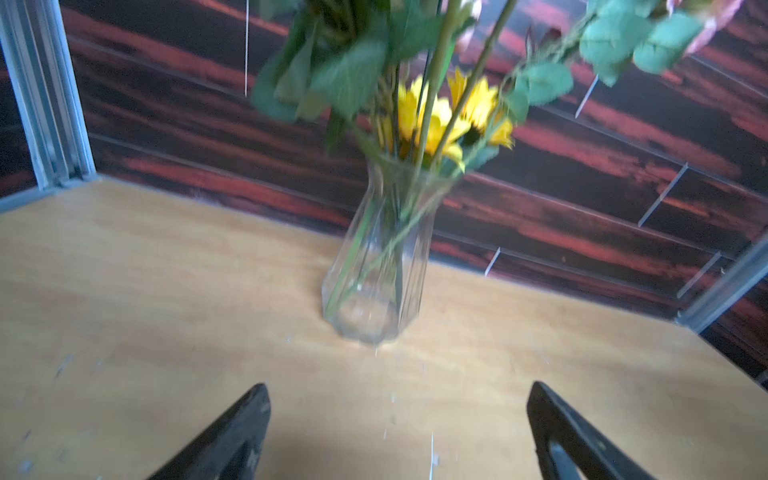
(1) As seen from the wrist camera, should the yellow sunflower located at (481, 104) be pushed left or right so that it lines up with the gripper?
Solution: left
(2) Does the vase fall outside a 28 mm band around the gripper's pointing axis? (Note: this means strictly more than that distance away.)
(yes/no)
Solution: no
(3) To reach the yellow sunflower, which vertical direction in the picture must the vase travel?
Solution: up
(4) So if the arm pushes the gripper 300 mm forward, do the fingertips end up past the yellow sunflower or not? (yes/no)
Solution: yes
